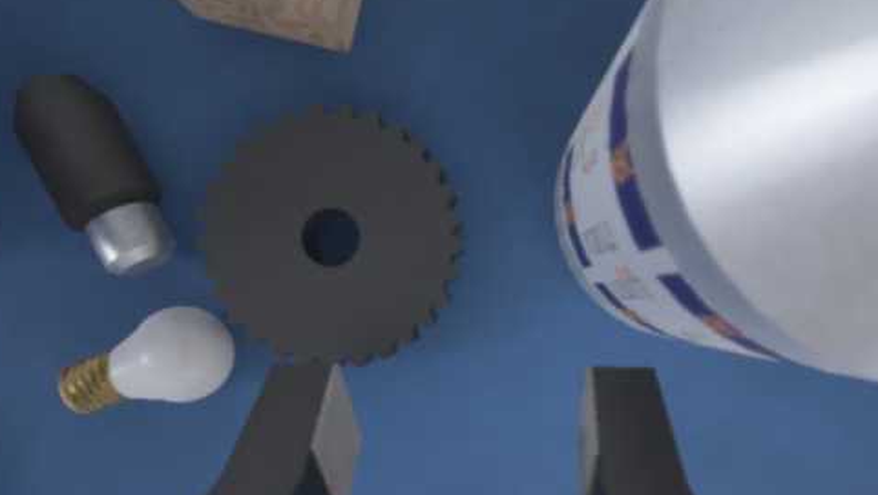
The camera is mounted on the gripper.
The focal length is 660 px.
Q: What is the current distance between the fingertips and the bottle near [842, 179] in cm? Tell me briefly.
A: About 7.2 cm.
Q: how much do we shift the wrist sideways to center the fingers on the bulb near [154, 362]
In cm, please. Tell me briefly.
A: Approximately 6.8 cm to the left.
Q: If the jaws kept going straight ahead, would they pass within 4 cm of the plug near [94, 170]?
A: no
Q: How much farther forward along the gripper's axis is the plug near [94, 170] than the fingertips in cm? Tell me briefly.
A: About 4.9 cm.
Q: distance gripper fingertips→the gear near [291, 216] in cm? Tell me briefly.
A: Around 6.4 cm to the gear near [291, 216].
